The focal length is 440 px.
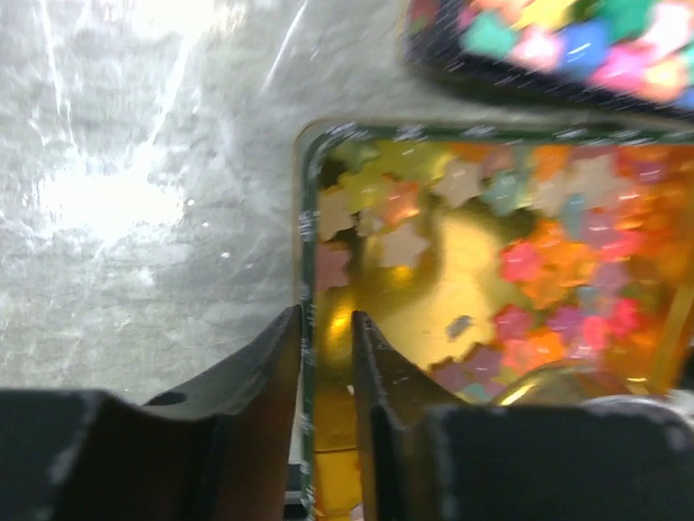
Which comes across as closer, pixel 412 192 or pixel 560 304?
pixel 412 192

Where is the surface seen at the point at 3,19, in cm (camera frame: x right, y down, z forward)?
(-11.3, -8.0, 14.4)

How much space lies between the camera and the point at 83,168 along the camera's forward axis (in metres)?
0.165

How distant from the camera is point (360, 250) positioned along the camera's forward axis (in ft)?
0.625

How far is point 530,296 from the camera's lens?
22.2 centimetres

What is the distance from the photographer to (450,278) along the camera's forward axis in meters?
0.209

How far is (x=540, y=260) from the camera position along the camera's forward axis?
21.4 centimetres

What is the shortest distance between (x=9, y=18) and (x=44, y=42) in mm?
11

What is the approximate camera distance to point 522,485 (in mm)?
32

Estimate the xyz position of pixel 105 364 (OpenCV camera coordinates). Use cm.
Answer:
(-10.9, 4.7, 19.5)

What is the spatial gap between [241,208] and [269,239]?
0.70 inches

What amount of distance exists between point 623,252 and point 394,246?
0.118 m

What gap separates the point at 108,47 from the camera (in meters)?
0.153

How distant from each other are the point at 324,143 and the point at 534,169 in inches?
4.14

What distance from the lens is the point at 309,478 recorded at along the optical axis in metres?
0.183

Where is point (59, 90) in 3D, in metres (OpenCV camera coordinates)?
(-0.102, -0.060, 0.155)

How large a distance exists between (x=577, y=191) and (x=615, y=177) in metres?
0.018

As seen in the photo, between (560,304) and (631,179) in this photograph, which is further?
(560,304)

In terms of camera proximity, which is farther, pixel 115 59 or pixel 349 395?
pixel 349 395

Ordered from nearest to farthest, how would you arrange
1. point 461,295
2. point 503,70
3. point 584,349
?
point 503,70 < point 461,295 < point 584,349

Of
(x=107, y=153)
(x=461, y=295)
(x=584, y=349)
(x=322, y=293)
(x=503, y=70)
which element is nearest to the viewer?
(x=503, y=70)

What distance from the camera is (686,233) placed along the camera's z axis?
0.686 feet

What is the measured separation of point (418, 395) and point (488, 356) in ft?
0.541
